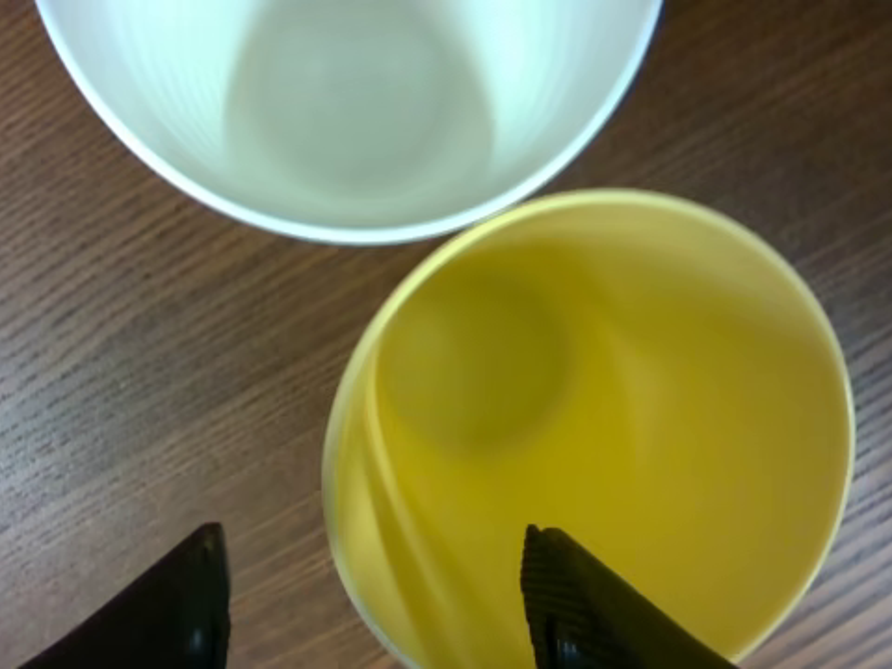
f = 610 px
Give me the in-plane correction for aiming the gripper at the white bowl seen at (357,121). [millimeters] left 9 millimeters, up 56 millimeters
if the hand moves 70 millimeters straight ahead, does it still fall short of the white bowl yes
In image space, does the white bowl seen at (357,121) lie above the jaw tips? yes
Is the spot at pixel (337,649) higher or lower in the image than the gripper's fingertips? lower
